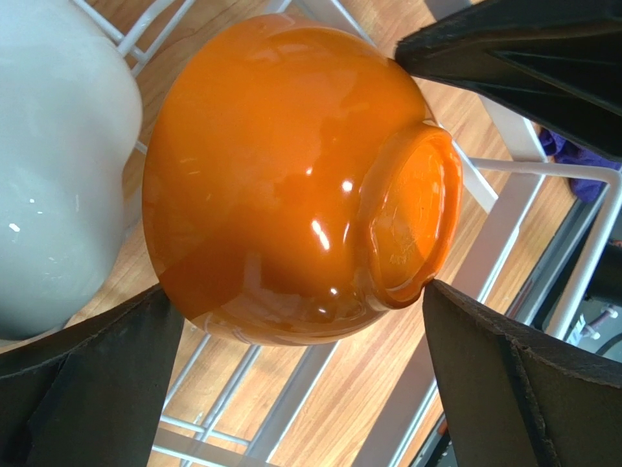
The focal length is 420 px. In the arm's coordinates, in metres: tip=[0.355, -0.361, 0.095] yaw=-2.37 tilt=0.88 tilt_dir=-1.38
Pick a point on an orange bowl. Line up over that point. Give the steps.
Orange bowl: pixel (301, 195)
Going straight down, the gripper lands at: (303, 291)
Offset right in the image ≈ -0.023 m
Offset up in the image ≈ 0.036 m
Image right, in the arm's axes = (cos(yaw), sin(yaw)) = (cos(-2.37), sin(-2.37)) = (-0.717, -0.697)
Image up, in the arm's axes = (-sin(yaw), cos(yaw)) = (0.697, -0.717)
Move = offset right × image right + offset up × image up = -0.023 × (-0.717, -0.697) + 0.036 × (0.697, -0.717) = (0.042, -0.010) m
Target = tip + move = (0.355, -0.361) + (0.042, -0.010) = (0.397, -0.371) m
Length of the move = √(0.042² + (-0.010)²) = 0.043 m
Lined up already (within 0.02 m)? 0.043 ≥ 0.02, so no
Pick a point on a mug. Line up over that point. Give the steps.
Mug: pixel (13, 101)
Going straight down, the gripper lands at: (303, 291)
Offset right in the image ≈ -0.080 m
Offset up in the image ≈ 0.054 m
Image right, in the arm's axes = (cos(yaw), sin(yaw)) = (cos(-2.37), sin(-2.37)) = (-0.717, -0.697)
Image up, in the arm's axes = (-sin(yaw), cos(yaw)) = (0.697, -0.717)
Move = offset right × image right + offset up × image up = -0.080 × (-0.717, -0.697) + 0.054 × (0.697, -0.717) = (0.095, 0.017) m
Target = tip + move = (0.355, -0.361) + (0.095, 0.017) = (0.450, -0.344) m
Length of the move = √(0.095² + 0.017²) = 0.097 m
Lined up already (within 0.02 m)? 0.097 ≥ 0.02, so no
